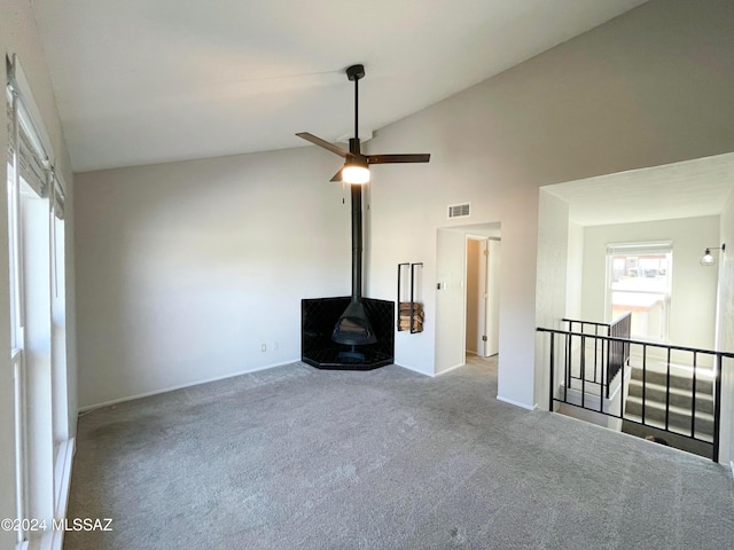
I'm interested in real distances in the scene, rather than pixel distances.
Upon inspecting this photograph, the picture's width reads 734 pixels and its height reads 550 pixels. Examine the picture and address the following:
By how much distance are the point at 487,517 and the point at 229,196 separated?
4339 millimetres

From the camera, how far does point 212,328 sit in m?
4.29

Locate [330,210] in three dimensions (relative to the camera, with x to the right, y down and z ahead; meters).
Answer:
(-0.60, -1.07, 5.33)

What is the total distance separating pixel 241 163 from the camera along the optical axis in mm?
4430

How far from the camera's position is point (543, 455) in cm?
269

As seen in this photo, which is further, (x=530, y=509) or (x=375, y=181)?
(x=375, y=181)

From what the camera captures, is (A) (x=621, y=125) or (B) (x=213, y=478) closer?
(B) (x=213, y=478)

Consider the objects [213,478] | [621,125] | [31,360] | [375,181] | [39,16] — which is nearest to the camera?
[39,16]

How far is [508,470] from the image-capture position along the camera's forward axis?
2.47m

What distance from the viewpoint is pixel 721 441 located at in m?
2.62

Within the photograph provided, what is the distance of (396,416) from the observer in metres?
3.35

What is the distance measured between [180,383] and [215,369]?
16.4 inches

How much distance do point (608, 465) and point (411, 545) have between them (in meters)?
1.81

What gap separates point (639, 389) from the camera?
210 inches

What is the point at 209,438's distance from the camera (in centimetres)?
293

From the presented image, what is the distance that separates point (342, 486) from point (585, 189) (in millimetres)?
3641

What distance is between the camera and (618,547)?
1803 millimetres

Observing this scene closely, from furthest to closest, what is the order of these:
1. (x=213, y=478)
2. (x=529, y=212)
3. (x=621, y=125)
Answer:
(x=529, y=212) > (x=621, y=125) > (x=213, y=478)

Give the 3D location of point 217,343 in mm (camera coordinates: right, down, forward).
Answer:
(-2006, 915, 4336)

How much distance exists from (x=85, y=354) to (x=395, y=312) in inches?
151

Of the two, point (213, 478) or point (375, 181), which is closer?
point (213, 478)

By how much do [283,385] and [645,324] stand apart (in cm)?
643

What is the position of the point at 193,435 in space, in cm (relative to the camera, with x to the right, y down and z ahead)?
(-159, 148, 296)
